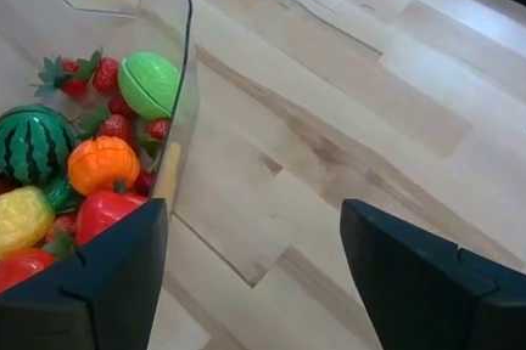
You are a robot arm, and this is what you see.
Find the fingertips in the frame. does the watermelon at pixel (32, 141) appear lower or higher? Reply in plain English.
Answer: The watermelon at pixel (32, 141) is higher in the frame.
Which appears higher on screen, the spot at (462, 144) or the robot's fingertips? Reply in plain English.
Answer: The spot at (462, 144) is higher in the frame.
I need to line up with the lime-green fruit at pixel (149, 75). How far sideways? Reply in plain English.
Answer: The arm's lateral step to align the jaws with the lime-green fruit at pixel (149, 75) is 7.4 centimeters to the left.
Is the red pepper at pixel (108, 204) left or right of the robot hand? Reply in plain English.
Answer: In this image, the red pepper at pixel (108, 204) sits on the gripper's left.
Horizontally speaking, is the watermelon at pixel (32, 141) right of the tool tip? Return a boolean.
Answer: false
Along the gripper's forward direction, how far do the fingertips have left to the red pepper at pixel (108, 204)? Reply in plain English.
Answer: Moving straight along its axis, the tool tip reaches the level of the red pepper at pixel (108, 204) after 14.0 centimeters.
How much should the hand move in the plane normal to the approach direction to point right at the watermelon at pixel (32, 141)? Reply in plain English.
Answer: To line the gripper up with the watermelon at pixel (32, 141) in its own frame, it should move 15.4 centimeters to the left and 4.3 centimeters down.
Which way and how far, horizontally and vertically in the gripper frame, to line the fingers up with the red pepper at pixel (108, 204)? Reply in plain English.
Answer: The alignment correction needed for the red pepper at pixel (108, 204) in the gripper's own frame is 9.1 centimeters to the left and 7.5 centimeters down.
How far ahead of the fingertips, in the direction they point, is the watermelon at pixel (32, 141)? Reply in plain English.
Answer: For the fingertips to be even with the watermelon at pixel (32, 141), the arm must advance 17.7 centimeters.
